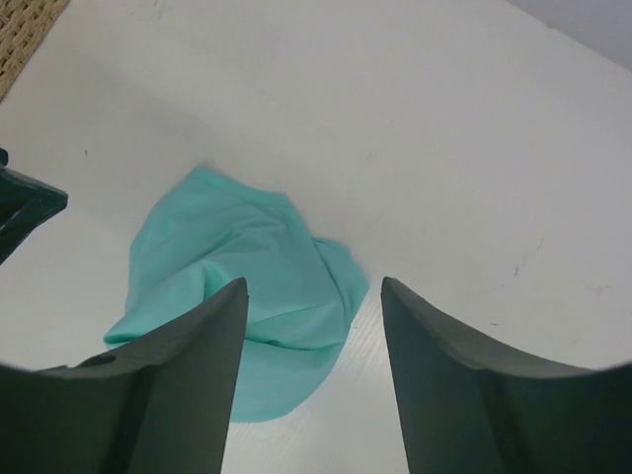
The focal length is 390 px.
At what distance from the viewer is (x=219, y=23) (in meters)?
0.469

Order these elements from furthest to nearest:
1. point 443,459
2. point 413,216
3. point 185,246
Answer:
point 413,216
point 185,246
point 443,459

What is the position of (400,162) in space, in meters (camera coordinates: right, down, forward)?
(0.099, -0.095, 0.458)

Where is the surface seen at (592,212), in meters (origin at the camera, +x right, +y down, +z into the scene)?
(0.327, -0.035, 0.452)

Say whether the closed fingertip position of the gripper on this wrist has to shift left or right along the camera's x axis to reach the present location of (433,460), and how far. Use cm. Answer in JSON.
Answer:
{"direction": "right", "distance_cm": 2.8}

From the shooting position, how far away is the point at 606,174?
454 mm

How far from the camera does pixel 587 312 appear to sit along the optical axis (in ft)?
1.462

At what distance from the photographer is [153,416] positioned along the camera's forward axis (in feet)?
0.213

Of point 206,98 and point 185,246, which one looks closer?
point 185,246

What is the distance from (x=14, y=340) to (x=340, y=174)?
42.7 cm

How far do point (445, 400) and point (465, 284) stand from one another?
40.0 cm

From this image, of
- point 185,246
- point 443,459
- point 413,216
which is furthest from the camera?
point 413,216

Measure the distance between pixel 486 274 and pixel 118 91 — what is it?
19.39 inches

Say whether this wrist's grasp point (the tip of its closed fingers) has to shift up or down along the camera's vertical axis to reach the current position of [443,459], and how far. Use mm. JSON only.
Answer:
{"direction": "down", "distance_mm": 28}

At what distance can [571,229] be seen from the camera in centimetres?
45.1

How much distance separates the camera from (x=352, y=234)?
0.453 m

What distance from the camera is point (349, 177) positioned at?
45.7 centimetres

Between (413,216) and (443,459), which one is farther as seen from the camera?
(413,216)

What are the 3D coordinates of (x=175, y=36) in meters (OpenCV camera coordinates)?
(-0.174, -0.253, 0.469)

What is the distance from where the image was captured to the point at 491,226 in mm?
453

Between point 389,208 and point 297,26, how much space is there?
0.821ft

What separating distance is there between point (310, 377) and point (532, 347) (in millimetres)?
262

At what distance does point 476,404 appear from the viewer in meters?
0.062

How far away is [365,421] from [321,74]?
41.1 centimetres

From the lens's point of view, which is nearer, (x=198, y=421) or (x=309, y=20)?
(x=198, y=421)

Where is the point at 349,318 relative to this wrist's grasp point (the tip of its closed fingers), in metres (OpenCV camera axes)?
(0.036, 0.065, 0.269)

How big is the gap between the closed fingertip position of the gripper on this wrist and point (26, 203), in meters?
0.181
